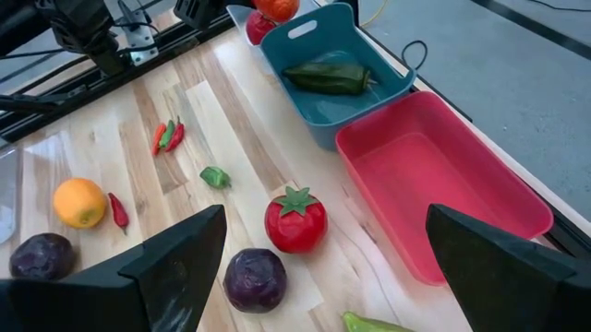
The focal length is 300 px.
Operator: Give the up/down error between the gripper's forward axis and the green pepper at 329,78, measured in the wrist camera view. [centimetres]
Robot: 2.3 up
Operator: How far is the fingertip position from the teal bin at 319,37? [centimetres]
Robot: 42.0
Operator: What distance along the pointing axis separates the jaws from the green pepper at 329,78? [centimetres]
Robot: 35.5
Operator: Operator check: the orange at 78,196 left or right of TCP?
Robot: left
Operator: how far ahead along the gripper direction is the orange at 78,196
[centimetres]
Robot: 26.0
